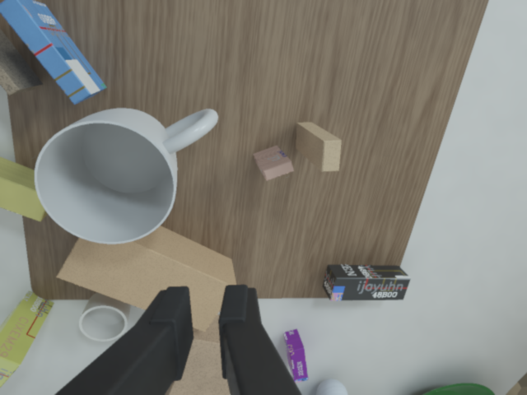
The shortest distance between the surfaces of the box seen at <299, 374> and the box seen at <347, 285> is 6.5 cm.
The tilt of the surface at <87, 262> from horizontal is 0°.
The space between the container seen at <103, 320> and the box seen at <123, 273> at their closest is 2.7 cm.
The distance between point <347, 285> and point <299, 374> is 12.6 cm.
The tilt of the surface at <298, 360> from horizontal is 0°.
